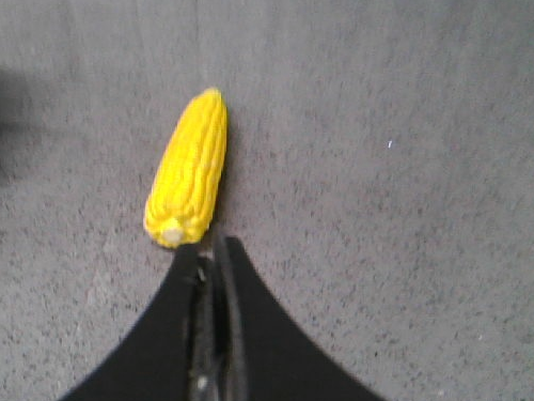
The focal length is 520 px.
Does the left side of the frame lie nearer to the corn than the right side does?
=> yes
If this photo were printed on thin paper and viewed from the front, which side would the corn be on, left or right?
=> left
